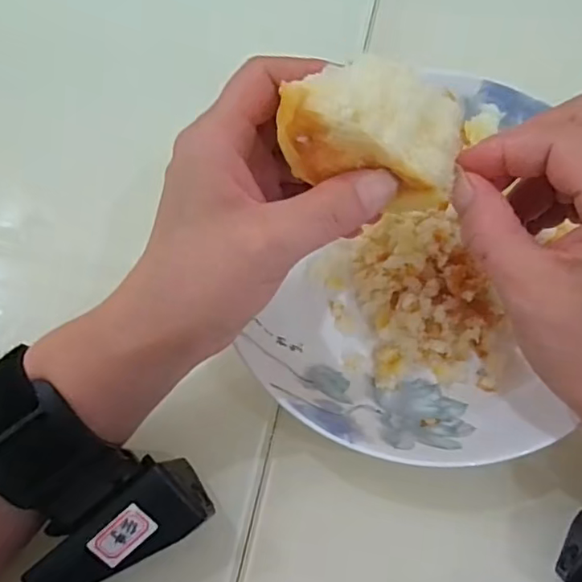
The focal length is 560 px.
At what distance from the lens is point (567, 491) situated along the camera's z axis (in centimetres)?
24.2

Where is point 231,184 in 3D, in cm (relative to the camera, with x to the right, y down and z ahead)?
(-2.0, -3.5, 19.9)

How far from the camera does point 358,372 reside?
26.5cm

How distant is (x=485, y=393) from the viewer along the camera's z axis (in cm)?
25.7

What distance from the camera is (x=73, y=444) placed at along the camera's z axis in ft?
0.656

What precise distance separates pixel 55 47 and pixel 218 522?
0.726 meters

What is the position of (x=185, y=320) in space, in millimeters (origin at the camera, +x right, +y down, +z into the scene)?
(-35, 11, 194)

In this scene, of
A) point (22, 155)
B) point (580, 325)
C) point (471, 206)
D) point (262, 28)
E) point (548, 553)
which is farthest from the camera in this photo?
point (262, 28)

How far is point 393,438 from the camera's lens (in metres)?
0.232

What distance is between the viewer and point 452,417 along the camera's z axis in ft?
0.811

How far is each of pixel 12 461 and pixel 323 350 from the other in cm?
13.7

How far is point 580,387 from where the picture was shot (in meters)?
0.183

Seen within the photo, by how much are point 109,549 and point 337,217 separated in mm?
151

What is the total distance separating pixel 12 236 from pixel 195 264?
26.68 inches

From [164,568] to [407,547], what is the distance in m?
0.110

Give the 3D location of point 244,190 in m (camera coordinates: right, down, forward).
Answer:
(-0.015, -0.033, 0.199)

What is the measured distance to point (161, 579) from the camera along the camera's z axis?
238 mm

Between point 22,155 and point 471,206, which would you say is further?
point 22,155

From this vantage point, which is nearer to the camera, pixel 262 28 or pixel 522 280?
pixel 522 280

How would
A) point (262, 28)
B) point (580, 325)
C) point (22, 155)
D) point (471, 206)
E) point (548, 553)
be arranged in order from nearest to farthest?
point (580, 325), point (471, 206), point (548, 553), point (22, 155), point (262, 28)

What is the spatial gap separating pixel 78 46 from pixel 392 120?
73.3 cm

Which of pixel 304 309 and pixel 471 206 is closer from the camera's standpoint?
pixel 471 206

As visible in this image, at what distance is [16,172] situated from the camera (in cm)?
77.5
